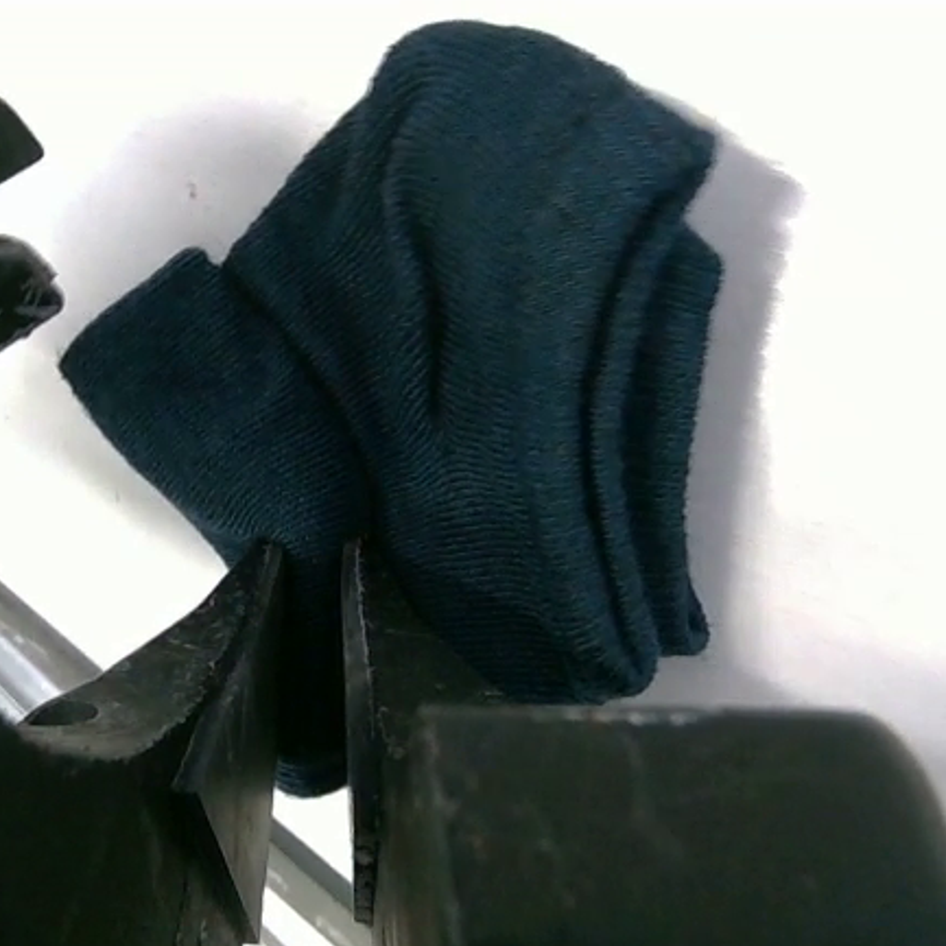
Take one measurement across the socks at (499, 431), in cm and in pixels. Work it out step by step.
Physical size ≈ 8.9 cm
Opposite edges: (317, 144), (654, 673)
Size in pixels = √((654 - 317)² + (673 - 144)²) = 627 px
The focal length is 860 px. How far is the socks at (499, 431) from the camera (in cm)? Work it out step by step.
Distance = focal length × physical size / size in pixels = 860 × 8.9 / 627 = 12.2 cm
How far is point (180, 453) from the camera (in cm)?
14.1
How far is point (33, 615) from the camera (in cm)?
24.8
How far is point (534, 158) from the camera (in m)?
0.11
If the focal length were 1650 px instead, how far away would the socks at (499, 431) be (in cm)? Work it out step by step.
Distance = focal length × physical size / size in pixels = 1650 × 8.9 / 627 = 23.4 cm
